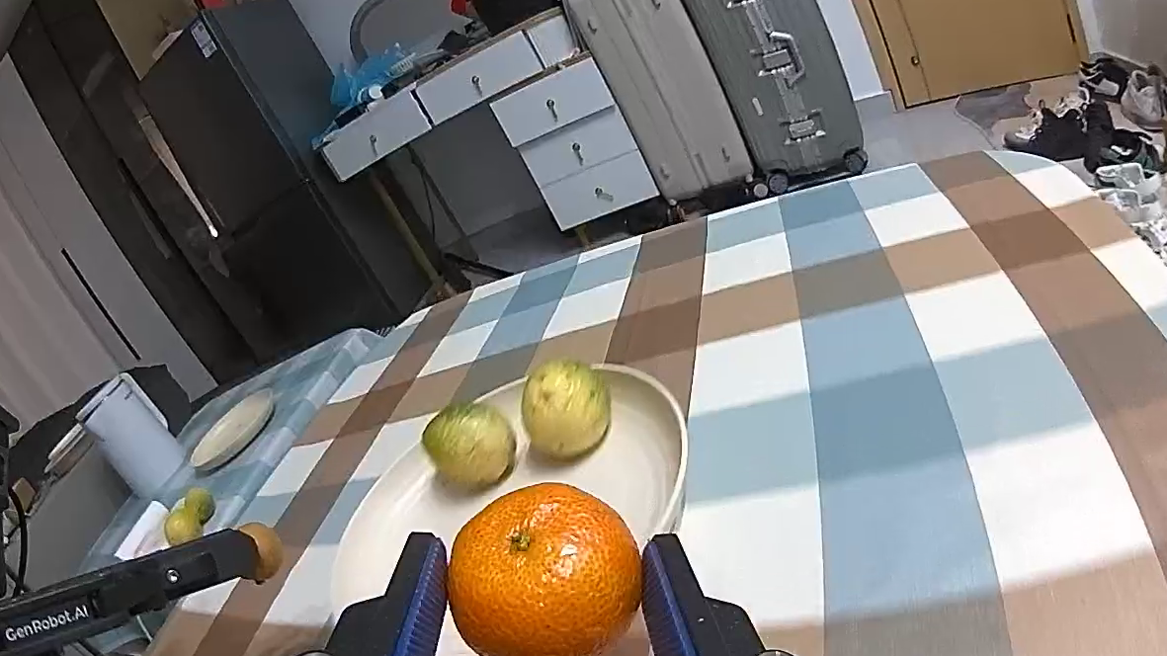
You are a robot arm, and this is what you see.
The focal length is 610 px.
**To make the orange at (543,570) as far from the camera as the yellower green fruit at (565,405), which way would the orange at (543,570) need to move, toward the camera or away from the camera?**
away from the camera

**Would lifting the plate at (242,423) straight up in the picture leave it on the left side of the image?**
yes

**Measured horizontally, which side edge of the photo is a longer distance from the plate at (242,423): right or left?**
right

